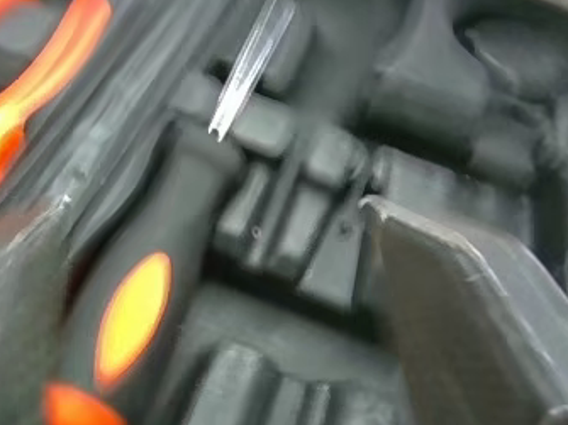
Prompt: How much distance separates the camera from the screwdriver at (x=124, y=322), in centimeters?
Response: 14.1

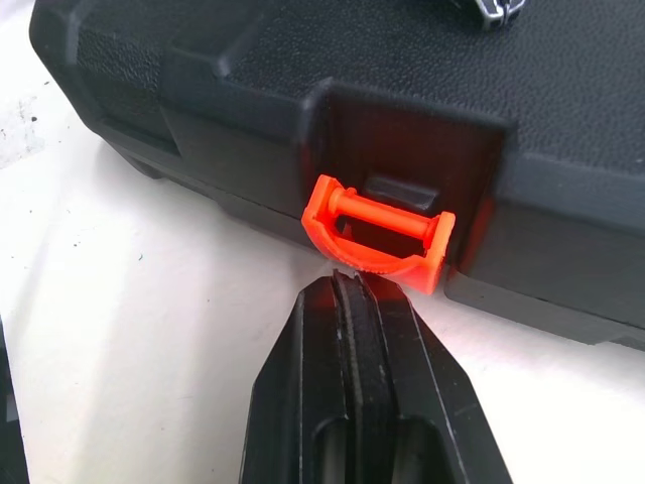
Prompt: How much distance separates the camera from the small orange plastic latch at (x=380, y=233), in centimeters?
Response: 8.5

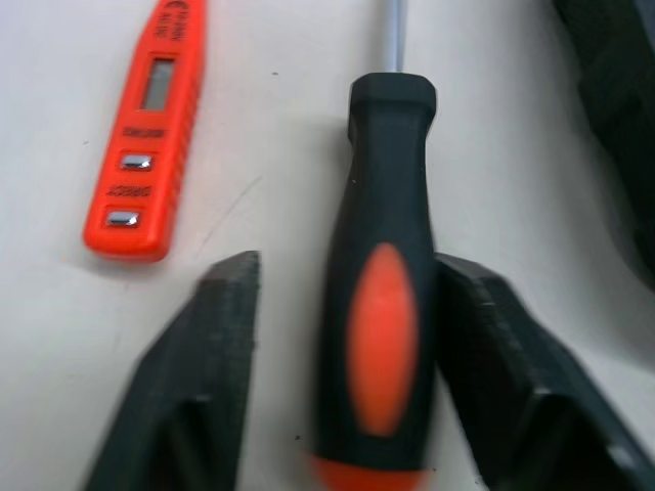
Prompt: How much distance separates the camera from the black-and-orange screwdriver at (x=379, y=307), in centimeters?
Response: 8.3

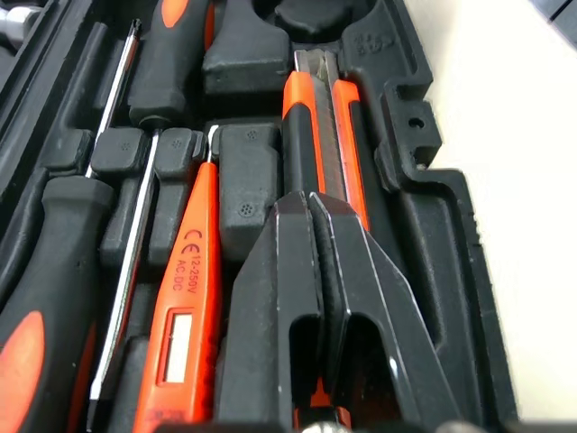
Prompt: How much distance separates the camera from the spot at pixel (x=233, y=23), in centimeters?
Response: 15.7

